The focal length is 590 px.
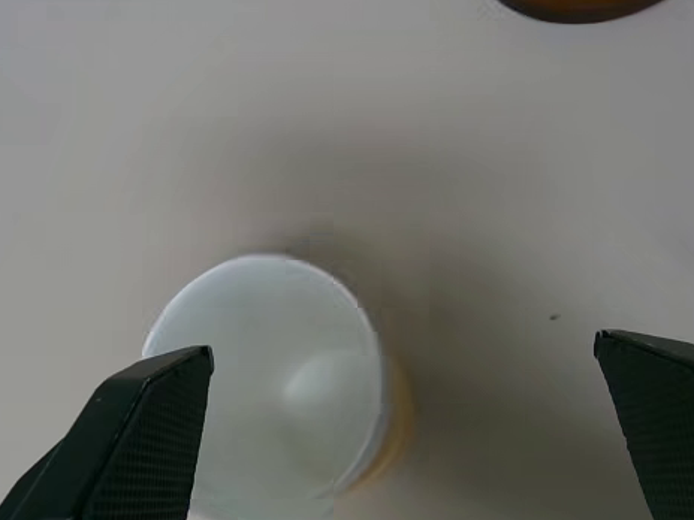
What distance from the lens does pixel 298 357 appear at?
0.214 metres

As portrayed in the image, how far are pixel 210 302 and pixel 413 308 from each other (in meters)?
0.095

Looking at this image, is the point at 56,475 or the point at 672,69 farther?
the point at 672,69

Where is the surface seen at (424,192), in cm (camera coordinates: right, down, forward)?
(3.2, -2.8, 25.0)

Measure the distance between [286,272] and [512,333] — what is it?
9.8cm

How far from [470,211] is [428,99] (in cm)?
5.6

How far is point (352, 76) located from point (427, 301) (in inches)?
4.43

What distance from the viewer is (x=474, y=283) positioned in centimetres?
23.3

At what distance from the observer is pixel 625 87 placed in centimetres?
23.7

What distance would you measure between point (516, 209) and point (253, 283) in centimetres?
11.7

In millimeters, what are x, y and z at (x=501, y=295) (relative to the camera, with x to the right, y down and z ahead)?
(59, 14, 228)

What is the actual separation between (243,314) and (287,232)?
91 mm

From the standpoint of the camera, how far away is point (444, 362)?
8.95 inches

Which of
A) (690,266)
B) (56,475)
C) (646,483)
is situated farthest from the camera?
(690,266)

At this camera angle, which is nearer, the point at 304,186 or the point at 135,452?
the point at 135,452

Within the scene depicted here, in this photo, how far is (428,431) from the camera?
221mm

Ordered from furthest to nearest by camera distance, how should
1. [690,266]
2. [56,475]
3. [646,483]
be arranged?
1. [690,266]
2. [646,483]
3. [56,475]

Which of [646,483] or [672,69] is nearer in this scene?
[646,483]

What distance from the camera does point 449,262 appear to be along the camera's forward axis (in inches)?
9.38

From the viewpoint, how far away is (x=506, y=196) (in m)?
0.239

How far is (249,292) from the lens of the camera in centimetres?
17.5

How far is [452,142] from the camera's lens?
252 millimetres

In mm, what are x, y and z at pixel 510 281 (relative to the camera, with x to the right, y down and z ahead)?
(63, 9, 229)
